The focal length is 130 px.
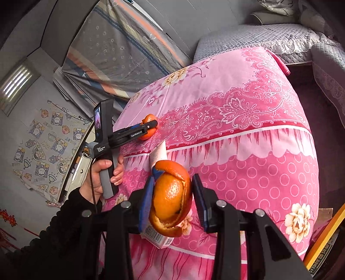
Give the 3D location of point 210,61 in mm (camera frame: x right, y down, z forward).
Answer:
(134, -303, 387)

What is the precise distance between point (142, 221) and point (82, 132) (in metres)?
2.687

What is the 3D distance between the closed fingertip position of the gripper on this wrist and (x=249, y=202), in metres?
0.096

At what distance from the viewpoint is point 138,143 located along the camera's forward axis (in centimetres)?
37.9

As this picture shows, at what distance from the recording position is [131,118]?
20.17 inches

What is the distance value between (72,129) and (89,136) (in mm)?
382

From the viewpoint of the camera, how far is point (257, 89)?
8.10 inches

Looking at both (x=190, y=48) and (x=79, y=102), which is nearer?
(x=190, y=48)

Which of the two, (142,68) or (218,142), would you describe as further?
(142,68)

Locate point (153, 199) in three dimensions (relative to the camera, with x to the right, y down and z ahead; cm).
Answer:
(-1.5, 4.3, 10.2)

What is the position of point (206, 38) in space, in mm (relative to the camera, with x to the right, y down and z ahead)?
(376, -1195, 1061)

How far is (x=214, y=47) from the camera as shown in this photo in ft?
2.564

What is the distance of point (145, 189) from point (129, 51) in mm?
1541

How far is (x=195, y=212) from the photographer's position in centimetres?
16.6

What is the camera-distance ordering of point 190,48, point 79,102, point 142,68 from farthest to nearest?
point 79,102 → point 190,48 → point 142,68

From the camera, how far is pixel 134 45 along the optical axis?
1.045 meters

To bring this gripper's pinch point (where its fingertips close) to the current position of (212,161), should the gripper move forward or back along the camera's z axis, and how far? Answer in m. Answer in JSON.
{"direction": "forward", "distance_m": 0.069}

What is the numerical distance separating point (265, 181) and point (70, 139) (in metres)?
2.667

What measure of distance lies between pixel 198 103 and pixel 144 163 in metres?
0.193

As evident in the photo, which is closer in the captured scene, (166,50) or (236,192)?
(236,192)

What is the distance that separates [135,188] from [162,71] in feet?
4.498

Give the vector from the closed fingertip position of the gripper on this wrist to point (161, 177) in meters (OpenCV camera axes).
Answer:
(-0.011, -0.010, -0.018)

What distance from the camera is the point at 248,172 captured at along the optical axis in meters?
0.152

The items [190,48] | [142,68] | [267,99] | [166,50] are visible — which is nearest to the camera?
[267,99]

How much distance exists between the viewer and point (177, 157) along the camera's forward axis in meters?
0.256

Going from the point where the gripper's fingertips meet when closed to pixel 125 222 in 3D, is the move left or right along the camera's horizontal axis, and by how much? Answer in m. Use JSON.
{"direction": "left", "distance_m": 0.028}

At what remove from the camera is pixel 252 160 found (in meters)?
0.156
